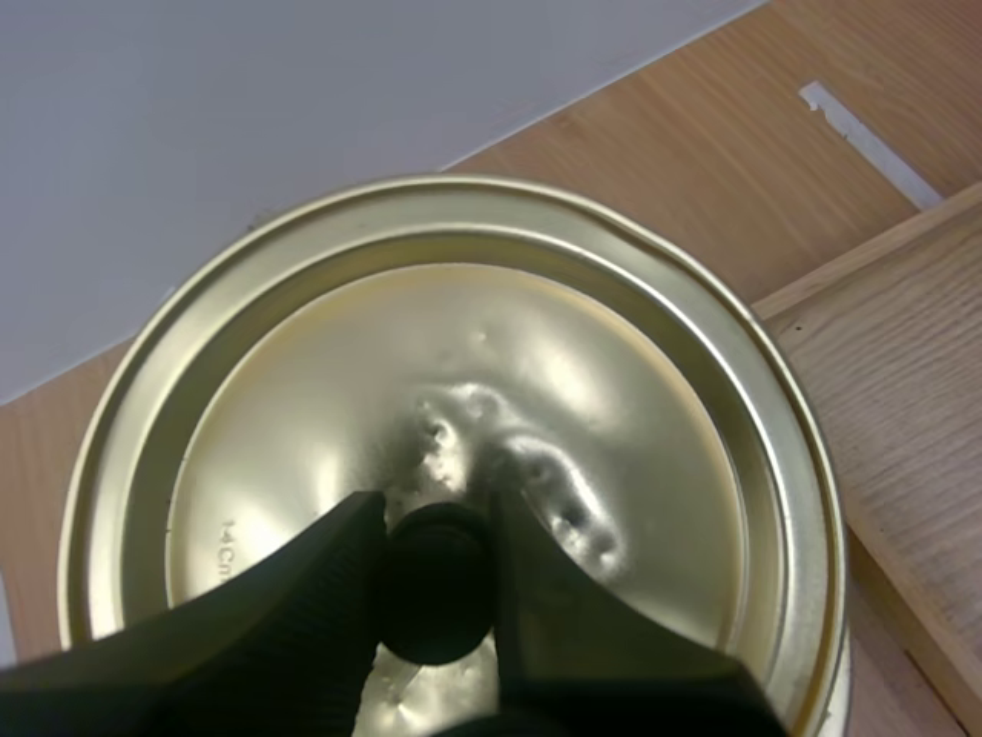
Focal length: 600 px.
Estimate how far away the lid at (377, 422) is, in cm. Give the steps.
True size ≈ 16.2 cm
Edge pixels: (108, 390), (830, 478)
Size in the image = √((830 - 108)² + (478 - 390)²) = 727 px
Distance = focal length × true size / size in the image = 600 × 16.2 / 727 = 13.4 cm
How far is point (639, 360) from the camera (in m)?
0.142
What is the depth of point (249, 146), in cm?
33.0
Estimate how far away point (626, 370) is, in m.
0.142
